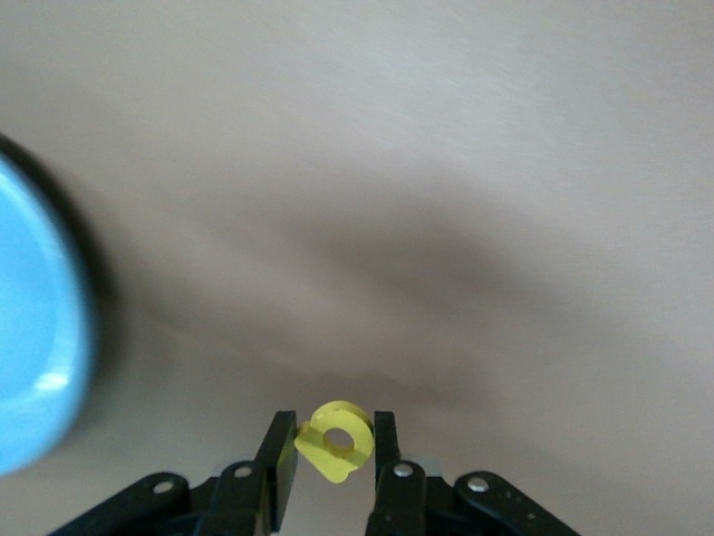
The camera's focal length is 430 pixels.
**Pick the nearer of the spot at pixel <194, 67> and the spot at pixel <175, 422>.**
spot at pixel <194, 67>

**For this image, determine the depth of the spot at pixel <209, 468>. In centimetres, please. Leave out the unit.**
24.0

**Which one is deeper in the image, the spot at pixel <286, 72> or the spot at pixel <362, 360>?**
spot at pixel <362, 360>

**Where along the depth axis is the spot at pixel <127, 189>, counting from the camera, in centimetres? Leave out the unit.**
20.5

**At what distance from the camera does the spot at pixel <340, 195> appear, in centimetres? Leave out the unit.**
19.2

